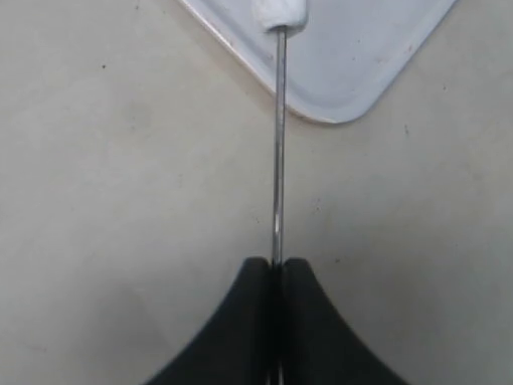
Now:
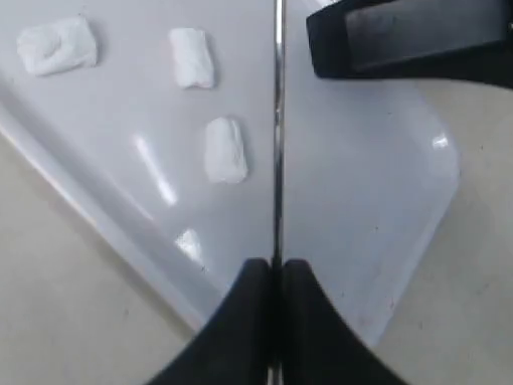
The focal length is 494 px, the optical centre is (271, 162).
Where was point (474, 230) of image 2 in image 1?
[504, 16]
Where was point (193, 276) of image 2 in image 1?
out of view
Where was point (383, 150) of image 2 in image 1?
out of view
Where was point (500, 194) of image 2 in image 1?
out of view
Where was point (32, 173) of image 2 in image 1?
out of view
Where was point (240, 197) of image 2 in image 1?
out of view
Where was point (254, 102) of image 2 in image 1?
out of view
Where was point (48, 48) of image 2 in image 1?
out of view
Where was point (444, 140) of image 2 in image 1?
out of view
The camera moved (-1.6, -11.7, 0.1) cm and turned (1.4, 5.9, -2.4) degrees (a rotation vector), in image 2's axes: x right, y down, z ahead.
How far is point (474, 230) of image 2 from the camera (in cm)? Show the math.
Same point in image 1: (504, 16)
Lens distortion: small
Without the rotation = (504, 16) rotated by (-1.4, -5.9, 2.4) degrees = (449, 43)
Disparity in y = 43 − 230 = -187 px
Pixels from centre = 43 − 162 = -119 px
Depth = (focal length × move down − pixels from centre × move ahead) ÷ disparity = (494 × (-11.7) − (-119) × 0.1) ÷ (-187) = (-5779.8 − (-11.9)) ÷ (-187) = -5767.9 ÷ (-187) = 30.8 cm
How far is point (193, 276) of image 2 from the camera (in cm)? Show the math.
Same point in image 1: out of view, so can't triangulate
Depth by eye ≈ 20.6 cm
